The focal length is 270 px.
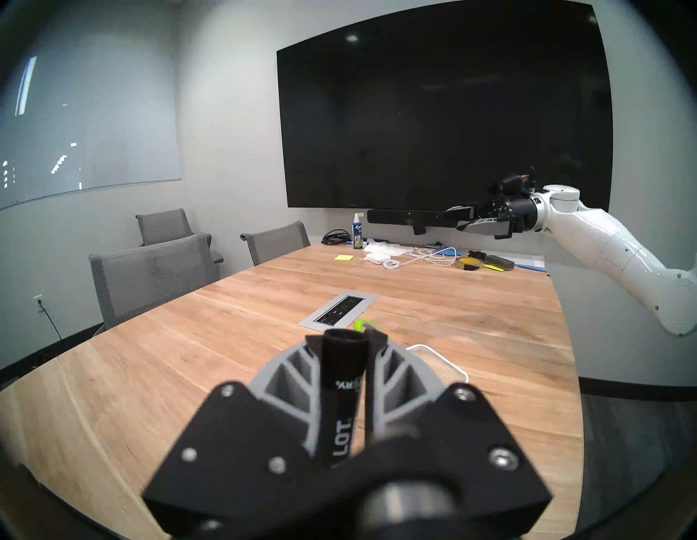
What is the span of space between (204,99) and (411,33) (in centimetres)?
176.4

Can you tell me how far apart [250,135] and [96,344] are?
5.631ft

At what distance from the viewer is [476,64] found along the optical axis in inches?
38.39

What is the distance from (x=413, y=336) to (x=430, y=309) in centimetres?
15.3

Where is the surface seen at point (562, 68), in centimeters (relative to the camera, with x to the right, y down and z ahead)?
(86.0, -79.8, 81.2)

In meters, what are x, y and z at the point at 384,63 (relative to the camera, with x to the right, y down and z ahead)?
(0.178, -0.974, 1.152)

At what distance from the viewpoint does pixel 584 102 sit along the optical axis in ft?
2.667

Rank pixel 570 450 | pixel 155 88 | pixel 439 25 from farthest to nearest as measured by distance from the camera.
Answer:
1. pixel 155 88
2. pixel 439 25
3. pixel 570 450

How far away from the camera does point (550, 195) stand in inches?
18.82

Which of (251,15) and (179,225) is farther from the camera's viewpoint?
(179,225)

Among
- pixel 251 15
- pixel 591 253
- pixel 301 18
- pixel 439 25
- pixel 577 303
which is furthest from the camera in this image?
pixel 251 15

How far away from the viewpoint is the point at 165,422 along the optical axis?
0.371 metres

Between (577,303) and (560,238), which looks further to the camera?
(577,303)

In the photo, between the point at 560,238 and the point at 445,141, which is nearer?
the point at 560,238

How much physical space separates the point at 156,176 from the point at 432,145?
232.4 centimetres

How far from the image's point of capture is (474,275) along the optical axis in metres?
0.980

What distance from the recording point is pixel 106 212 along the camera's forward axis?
72.00 inches

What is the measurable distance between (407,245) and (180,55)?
2648 mm

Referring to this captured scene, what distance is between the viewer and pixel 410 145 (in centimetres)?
121.6

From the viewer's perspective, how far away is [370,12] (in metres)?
1.201

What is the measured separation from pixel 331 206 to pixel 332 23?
1.069 metres

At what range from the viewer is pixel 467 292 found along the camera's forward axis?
827 millimetres

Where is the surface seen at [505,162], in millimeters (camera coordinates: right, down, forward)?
(669, -444, 1047)
